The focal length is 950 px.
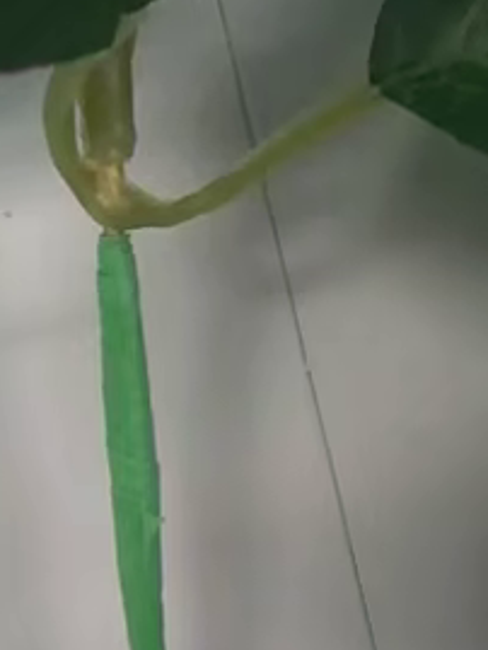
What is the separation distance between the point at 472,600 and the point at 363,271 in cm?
3.9

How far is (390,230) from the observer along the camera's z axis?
10.2 centimetres

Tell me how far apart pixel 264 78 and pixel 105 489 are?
0.046 m

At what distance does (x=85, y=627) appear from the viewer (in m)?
0.102

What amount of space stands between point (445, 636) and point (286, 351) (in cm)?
3.8

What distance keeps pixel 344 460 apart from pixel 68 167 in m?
0.042

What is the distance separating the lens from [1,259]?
0.322 feet

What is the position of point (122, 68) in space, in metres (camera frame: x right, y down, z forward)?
(-0.012, -0.025, 0.096)

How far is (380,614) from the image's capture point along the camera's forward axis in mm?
105

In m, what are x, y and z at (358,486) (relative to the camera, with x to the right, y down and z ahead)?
(0.013, 0.018, 0.103)

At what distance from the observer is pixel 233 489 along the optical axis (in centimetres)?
10.2

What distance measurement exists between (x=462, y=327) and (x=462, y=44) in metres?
0.039

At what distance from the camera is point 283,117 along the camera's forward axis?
100mm

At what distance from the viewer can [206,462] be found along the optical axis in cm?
10.2

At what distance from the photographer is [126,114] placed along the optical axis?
0.316ft

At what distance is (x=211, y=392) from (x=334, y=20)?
0.041m

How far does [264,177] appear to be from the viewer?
0.100m

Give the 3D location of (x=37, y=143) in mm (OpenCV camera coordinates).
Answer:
(-21, -18, 98)
